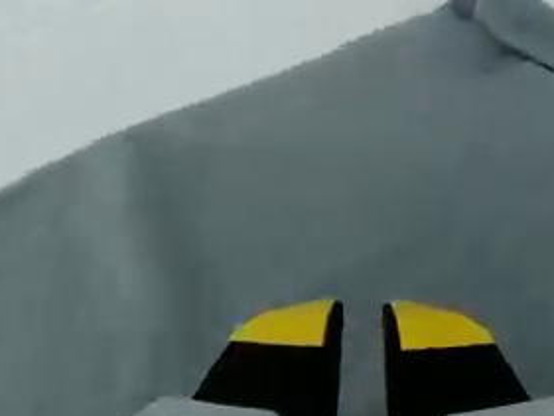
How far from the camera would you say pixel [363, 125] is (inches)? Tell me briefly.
The camera is separated from pixel [363, 125] by 9.0 inches.
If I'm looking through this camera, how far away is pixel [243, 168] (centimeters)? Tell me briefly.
Pixel [243, 168] is at a depth of 22.2 centimeters.
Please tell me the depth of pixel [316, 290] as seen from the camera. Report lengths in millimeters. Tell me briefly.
Pixel [316, 290] appears at a camera distance of 181 millimeters.
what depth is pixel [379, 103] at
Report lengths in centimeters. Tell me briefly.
The distance from the camera to pixel [379, 103] is 23.5 centimeters.
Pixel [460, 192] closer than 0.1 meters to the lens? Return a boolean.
false
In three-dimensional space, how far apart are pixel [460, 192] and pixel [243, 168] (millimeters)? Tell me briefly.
The distance from pixel [460, 192] to pixel [243, 168] is 113 millimeters.
